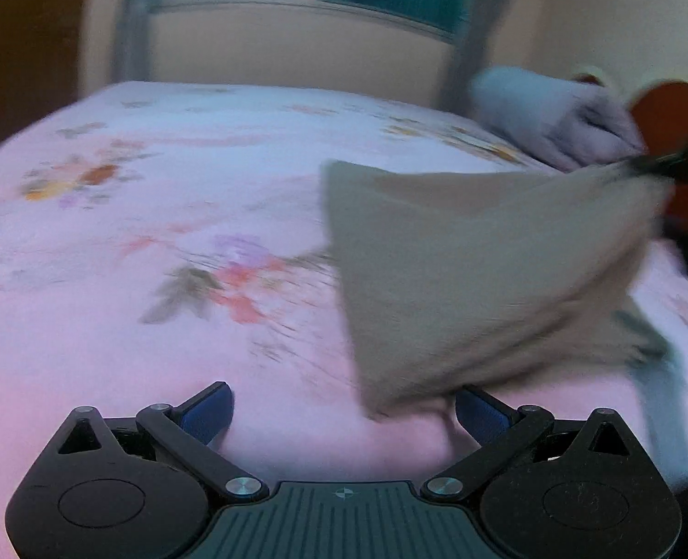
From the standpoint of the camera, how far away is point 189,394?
0.135 metres

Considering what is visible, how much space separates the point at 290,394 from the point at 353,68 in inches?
68.36

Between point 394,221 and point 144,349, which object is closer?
point 144,349

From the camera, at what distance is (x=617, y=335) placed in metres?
0.221

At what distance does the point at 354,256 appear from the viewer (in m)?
0.231

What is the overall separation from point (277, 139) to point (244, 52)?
127.6 cm

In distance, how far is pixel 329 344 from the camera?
0.573 feet

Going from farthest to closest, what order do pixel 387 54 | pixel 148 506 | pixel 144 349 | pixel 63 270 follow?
pixel 387 54 → pixel 63 270 → pixel 144 349 → pixel 148 506

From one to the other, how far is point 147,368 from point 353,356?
0.334ft

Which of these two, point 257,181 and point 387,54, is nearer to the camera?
point 257,181

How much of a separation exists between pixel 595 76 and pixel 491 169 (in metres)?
1.155

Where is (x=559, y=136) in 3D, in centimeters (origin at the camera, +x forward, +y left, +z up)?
(83.3, -64.9, 44.7)

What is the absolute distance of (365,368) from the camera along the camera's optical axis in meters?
0.157

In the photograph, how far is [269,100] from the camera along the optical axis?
76.7 cm

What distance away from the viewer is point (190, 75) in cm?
133.0

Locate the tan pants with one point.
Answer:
(460, 271)

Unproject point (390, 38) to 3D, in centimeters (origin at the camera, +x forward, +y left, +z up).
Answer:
(142.5, -22.9, 122.5)

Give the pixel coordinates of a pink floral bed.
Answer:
[115,308]

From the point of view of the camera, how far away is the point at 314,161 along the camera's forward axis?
413 millimetres
